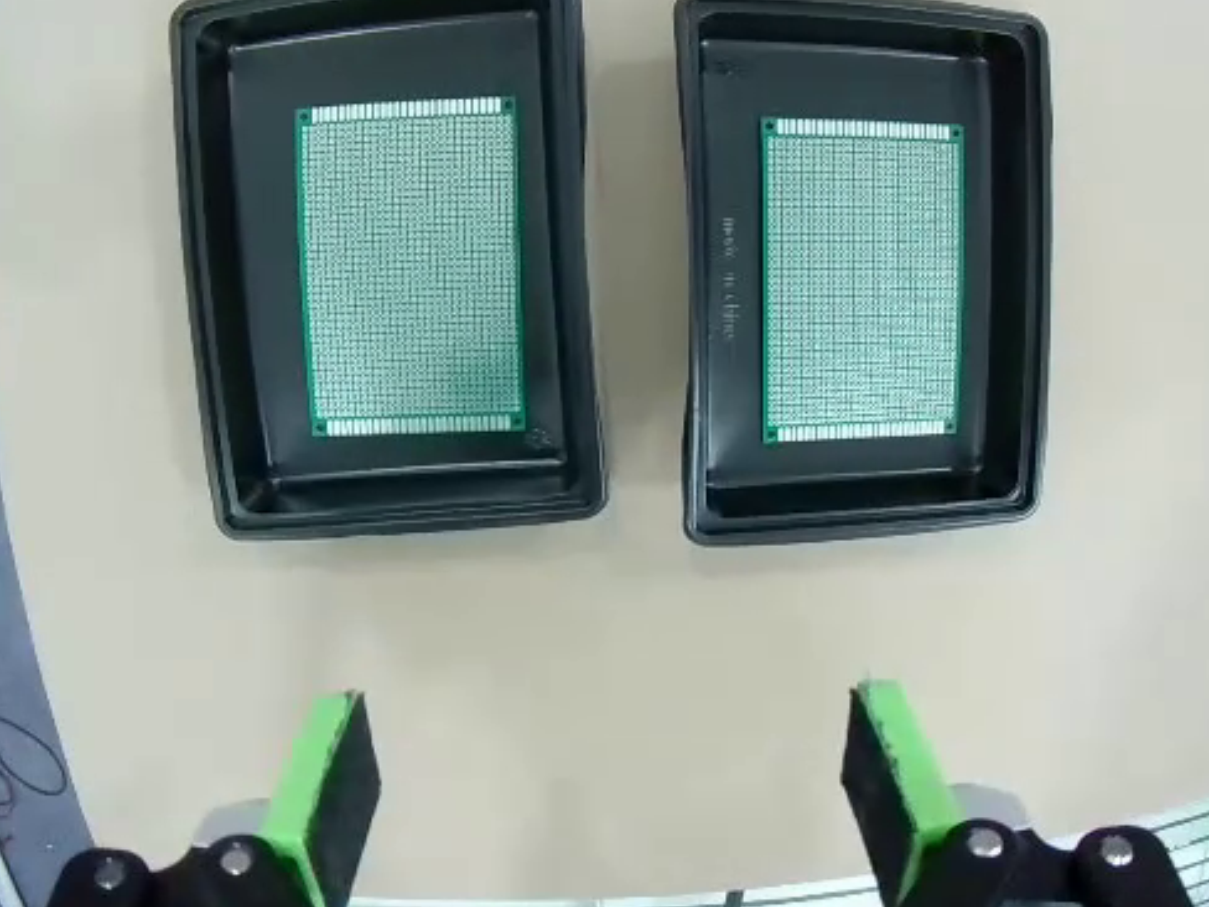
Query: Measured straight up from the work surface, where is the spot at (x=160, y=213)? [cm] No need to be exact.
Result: 0 centimeters.
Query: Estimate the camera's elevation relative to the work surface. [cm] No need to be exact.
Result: 32 centimeters.
